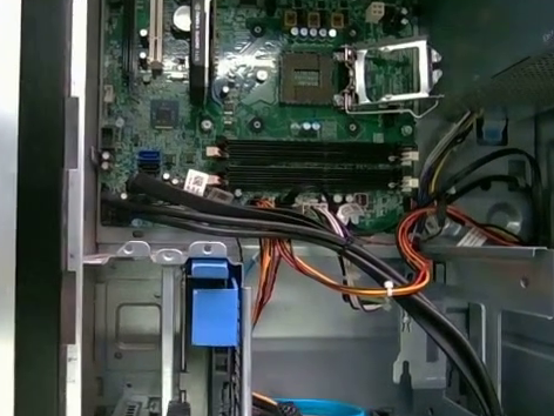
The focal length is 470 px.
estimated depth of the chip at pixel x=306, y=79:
359 mm
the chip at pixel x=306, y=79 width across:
40 mm
